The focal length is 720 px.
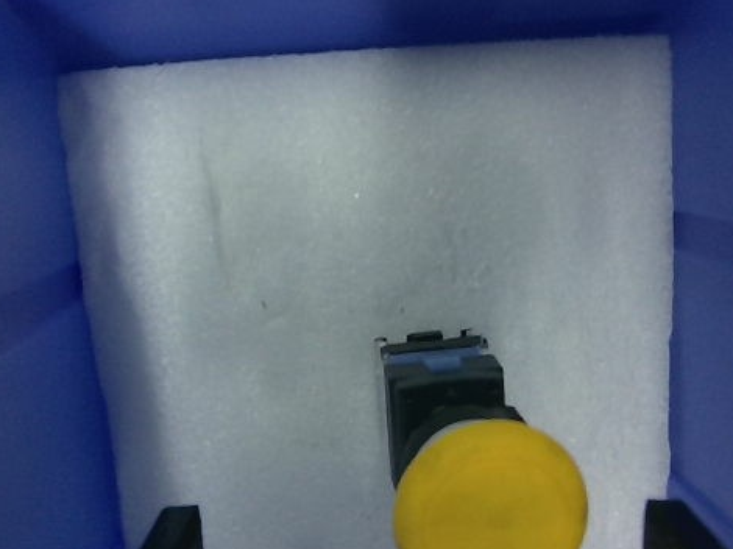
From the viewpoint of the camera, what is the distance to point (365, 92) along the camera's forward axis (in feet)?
0.655

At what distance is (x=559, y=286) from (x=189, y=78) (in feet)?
0.394

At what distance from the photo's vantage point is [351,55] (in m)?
0.198

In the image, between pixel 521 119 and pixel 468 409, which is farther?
pixel 521 119

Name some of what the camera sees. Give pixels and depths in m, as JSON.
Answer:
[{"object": "yellow-capped button", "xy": [490, 515], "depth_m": 0.138}]

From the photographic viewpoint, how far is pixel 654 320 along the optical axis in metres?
0.217

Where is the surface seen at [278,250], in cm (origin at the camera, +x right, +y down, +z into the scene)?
(-2.5, -0.7, 20.4)

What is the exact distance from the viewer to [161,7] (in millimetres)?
175

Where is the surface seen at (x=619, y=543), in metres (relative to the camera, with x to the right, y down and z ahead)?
(0.080, 0.084, 0.229)

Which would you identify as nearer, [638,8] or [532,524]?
[532,524]

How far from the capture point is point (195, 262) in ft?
0.663

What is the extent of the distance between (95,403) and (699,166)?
0.181m

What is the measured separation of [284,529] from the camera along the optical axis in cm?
21.7

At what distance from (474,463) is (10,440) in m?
0.100

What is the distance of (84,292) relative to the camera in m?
0.202

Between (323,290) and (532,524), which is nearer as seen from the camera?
(532,524)

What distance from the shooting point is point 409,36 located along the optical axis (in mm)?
195
